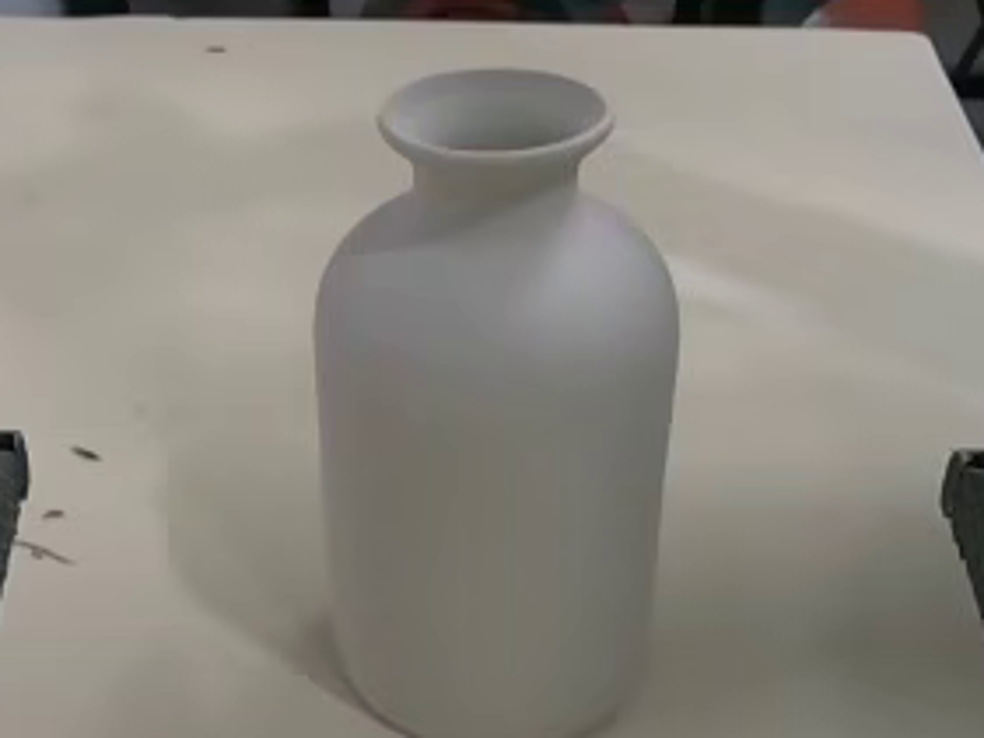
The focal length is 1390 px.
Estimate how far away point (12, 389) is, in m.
0.426
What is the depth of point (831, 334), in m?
0.444
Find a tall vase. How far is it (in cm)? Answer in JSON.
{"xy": [499, 316], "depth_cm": 25.3}
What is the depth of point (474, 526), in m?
0.267
